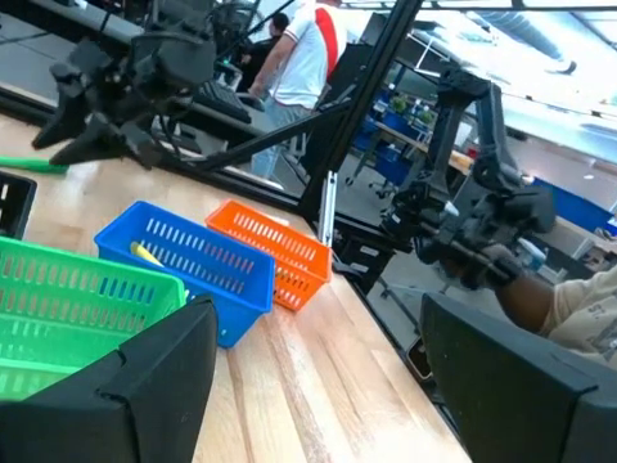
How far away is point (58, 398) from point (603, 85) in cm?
480.8

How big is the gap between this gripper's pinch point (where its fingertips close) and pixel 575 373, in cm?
5.8

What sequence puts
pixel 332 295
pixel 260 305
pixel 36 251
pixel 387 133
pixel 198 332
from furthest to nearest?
pixel 387 133, pixel 332 295, pixel 260 305, pixel 36 251, pixel 198 332

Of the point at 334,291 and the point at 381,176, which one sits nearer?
the point at 334,291

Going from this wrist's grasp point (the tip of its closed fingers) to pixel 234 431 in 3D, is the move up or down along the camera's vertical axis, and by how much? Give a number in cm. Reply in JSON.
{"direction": "down", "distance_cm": 12.0}

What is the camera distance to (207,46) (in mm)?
448

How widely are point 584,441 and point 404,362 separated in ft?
1.491

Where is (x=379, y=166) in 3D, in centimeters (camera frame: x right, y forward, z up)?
(59.3, 356.4, 54.7)

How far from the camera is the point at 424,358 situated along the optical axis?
1.569ft

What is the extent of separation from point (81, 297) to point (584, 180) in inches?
182.56

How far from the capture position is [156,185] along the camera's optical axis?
2.101ft

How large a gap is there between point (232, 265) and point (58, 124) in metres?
0.257

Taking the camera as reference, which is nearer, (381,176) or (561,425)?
(561,425)

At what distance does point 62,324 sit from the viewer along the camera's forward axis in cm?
28.9

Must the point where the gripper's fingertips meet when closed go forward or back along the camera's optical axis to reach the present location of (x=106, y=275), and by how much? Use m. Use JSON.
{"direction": "forward", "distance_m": 0.176}

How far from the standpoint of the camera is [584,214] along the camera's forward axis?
2323 millimetres

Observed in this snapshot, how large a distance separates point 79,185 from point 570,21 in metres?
4.405

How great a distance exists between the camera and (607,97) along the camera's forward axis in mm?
3872

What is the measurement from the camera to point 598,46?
377.2 cm

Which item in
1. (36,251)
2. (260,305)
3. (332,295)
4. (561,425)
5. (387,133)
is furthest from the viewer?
(387,133)

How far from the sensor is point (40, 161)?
501 millimetres

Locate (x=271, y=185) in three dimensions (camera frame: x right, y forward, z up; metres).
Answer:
(-0.077, 0.862, 0.095)

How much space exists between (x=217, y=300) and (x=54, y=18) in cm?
100.1

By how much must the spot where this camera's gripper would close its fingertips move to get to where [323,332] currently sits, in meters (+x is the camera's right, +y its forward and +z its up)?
(0.014, 0.355, -0.092)

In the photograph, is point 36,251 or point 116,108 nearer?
point 36,251

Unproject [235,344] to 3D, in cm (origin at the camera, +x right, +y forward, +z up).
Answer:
(-6.6, 37.3, -10.2)

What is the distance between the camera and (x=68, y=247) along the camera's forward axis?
15.31 inches
